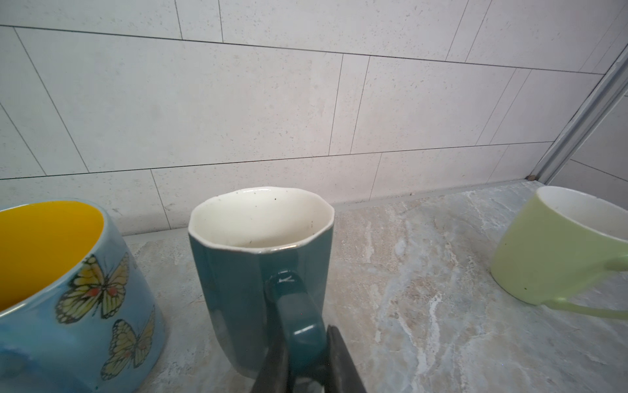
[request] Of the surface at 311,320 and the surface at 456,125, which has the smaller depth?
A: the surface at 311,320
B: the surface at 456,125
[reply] A
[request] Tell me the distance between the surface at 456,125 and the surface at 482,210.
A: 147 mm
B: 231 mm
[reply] A
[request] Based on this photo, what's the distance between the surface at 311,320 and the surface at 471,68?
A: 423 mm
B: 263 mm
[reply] A
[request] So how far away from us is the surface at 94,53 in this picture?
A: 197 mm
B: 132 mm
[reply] A
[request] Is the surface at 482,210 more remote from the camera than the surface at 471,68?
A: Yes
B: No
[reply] A
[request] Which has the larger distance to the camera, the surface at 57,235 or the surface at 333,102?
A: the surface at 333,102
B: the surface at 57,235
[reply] A
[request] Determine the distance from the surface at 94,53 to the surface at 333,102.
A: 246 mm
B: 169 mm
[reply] A
